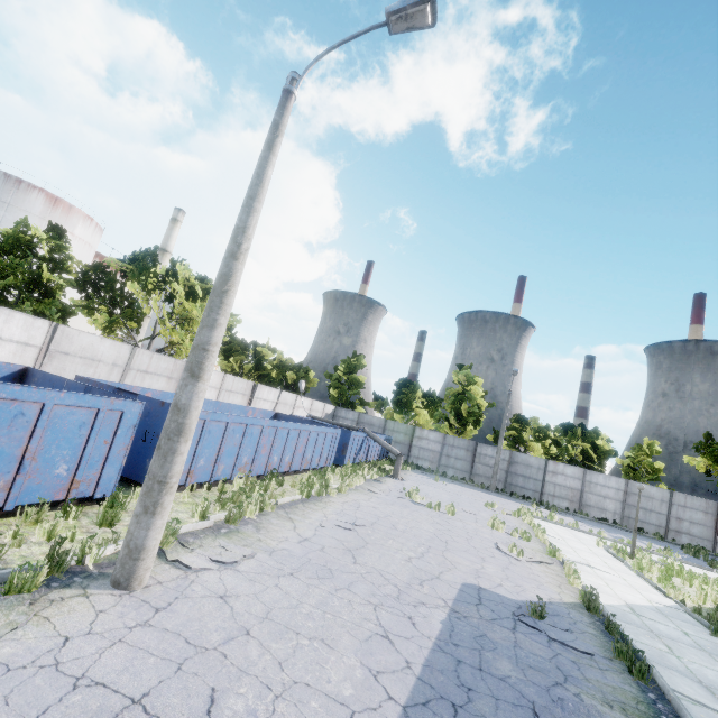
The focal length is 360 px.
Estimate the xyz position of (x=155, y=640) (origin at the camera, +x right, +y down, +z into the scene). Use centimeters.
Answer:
(-246, 339, 433)

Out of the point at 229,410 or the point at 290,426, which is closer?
the point at 290,426

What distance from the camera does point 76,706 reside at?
3.29 metres

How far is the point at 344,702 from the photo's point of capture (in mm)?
4121

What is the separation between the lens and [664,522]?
27.5m

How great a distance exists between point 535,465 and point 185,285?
30.4m

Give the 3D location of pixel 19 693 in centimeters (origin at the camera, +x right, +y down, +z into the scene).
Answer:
(-309, 305, 327)

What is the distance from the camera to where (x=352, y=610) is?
20.1ft

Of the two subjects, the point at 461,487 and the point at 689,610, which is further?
the point at 461,487

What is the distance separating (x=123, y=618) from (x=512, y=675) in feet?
18.3

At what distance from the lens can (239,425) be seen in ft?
38.0

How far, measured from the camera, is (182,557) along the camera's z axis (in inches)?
249

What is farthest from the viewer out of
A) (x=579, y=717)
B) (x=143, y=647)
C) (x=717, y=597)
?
(x=717, y=597)

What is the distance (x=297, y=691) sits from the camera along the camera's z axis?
13.5 ft

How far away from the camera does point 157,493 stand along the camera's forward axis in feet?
17.5

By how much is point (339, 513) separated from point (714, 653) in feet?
31.7

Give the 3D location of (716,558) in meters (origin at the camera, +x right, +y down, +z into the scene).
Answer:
(24.51, 13.66, 24.62)

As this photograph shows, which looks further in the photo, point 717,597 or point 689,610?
point 717,597

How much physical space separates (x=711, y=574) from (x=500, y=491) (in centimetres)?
1375

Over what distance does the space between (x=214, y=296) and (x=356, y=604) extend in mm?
5853

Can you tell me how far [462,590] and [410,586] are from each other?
141cm

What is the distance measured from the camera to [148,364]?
1592 centimetres

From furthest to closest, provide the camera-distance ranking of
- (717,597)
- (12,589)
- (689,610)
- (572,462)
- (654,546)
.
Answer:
(572,462), (654,546), (717,597), (689,610), (12,589)
